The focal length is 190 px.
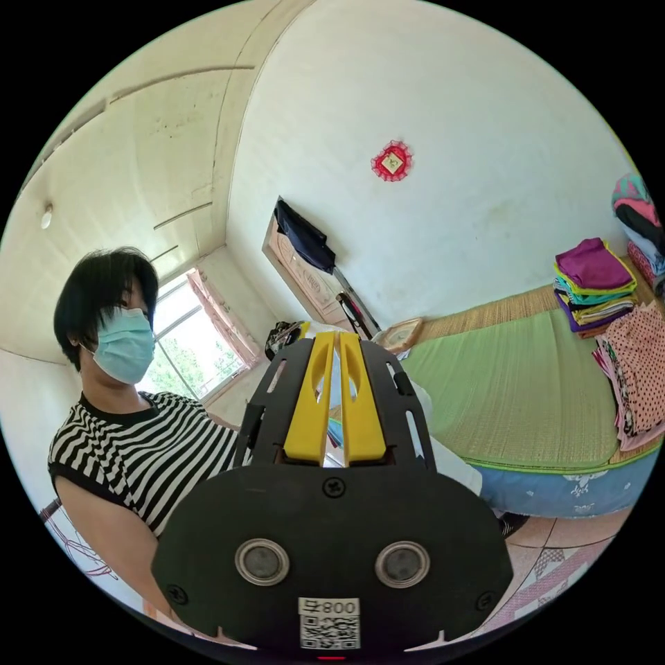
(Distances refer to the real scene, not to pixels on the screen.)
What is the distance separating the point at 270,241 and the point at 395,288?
2111 mm

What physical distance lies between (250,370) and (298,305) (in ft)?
5.704

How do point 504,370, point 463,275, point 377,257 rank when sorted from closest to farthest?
point 504,370 → point 463,275 → point 377,257

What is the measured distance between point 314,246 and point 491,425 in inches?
77.80

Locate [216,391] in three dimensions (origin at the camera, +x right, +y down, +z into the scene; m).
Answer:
(-2.330, 1.030, 3.307)

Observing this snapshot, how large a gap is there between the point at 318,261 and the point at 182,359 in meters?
3.432

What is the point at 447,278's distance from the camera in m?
1.255

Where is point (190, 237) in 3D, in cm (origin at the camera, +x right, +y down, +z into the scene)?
(-256.7, -178.6, 257.7)

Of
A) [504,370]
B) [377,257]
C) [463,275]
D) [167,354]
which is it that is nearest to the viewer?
[504,370]

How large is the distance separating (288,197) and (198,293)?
2952mm

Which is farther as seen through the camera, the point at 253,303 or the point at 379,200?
the point at 253,303

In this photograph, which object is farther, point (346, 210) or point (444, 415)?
point (346, 210)

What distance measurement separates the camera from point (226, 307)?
11.901 ft

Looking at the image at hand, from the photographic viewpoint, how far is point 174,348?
316.1 cm

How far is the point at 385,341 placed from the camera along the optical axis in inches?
68.55

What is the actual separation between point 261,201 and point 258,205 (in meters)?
0.103

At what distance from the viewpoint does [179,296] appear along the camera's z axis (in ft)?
10.843

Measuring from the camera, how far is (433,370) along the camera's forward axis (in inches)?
41.52

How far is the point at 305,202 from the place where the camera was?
5.489 feet

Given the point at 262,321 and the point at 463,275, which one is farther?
the point at 262,321

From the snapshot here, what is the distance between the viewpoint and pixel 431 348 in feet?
4.045

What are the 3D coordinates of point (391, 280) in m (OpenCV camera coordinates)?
(0.502, -0.516, 1.633)

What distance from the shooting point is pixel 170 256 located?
2.617 metres
